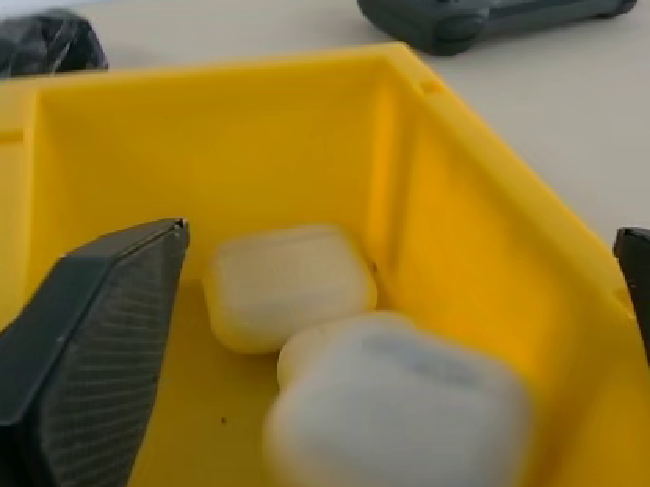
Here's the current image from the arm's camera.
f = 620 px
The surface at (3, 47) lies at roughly 33.1 cm from the camera.
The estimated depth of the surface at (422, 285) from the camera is 21.7 cm.
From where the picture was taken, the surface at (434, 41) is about 42.3 cm away.
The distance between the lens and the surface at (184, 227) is 10.0 cm.
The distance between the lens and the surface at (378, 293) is 24.0 cm.
